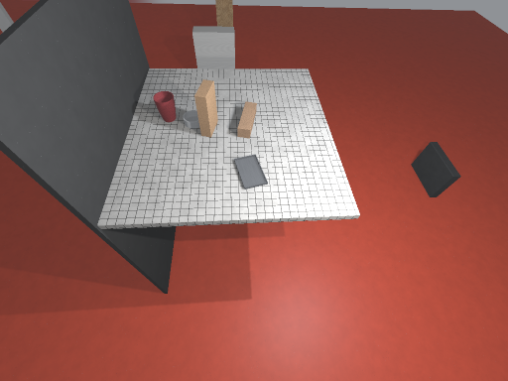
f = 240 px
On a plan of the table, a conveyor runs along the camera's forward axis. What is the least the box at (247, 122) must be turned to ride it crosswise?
about 81 degrees

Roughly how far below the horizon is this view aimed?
about 55 degrees

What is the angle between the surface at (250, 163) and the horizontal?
about 1 degree

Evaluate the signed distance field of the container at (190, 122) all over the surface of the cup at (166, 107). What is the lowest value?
about 39 mm

